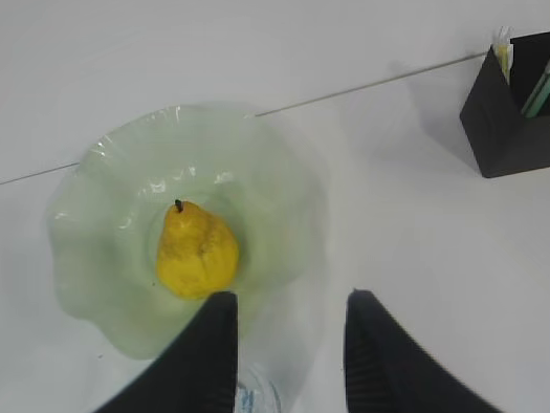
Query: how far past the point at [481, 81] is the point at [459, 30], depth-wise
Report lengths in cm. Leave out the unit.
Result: 10.9
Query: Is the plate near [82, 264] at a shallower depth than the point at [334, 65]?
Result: yep
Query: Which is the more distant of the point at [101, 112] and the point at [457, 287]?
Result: point at [101, 112]
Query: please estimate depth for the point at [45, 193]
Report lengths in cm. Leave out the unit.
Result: 49.8
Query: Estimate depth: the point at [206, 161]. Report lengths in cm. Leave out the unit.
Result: 47.5
